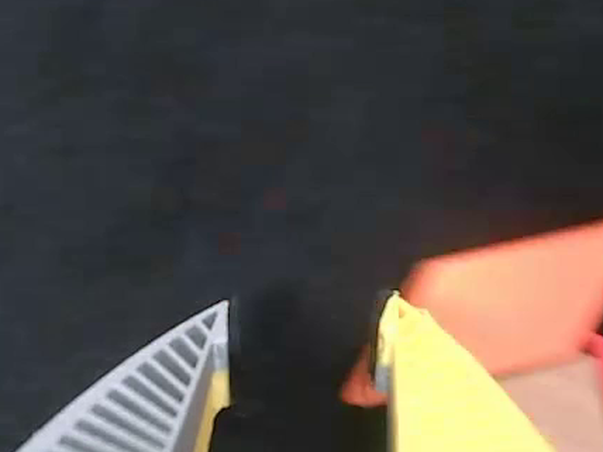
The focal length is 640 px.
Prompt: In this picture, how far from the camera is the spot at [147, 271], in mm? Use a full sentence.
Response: Along the camera's viewing axis, the spot at [147, 271] is 131mm out.

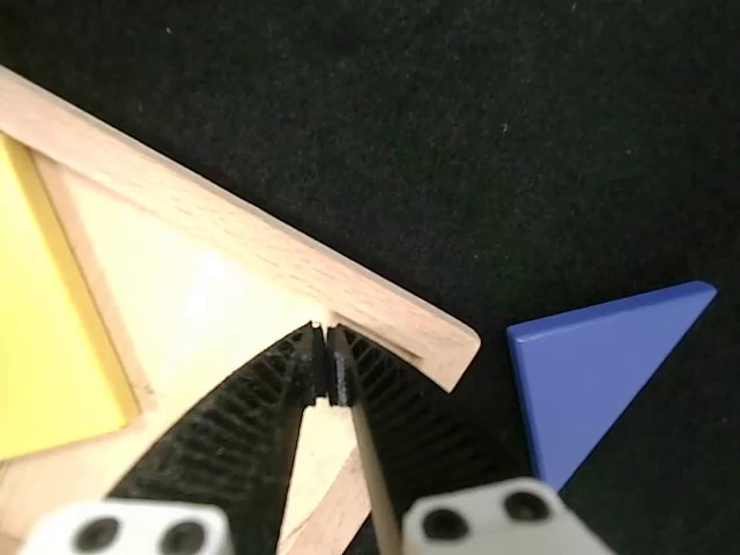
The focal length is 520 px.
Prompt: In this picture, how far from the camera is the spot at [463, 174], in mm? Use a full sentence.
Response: Along the camera's viewing axis, the spot at [463, 174] is 120mm out.

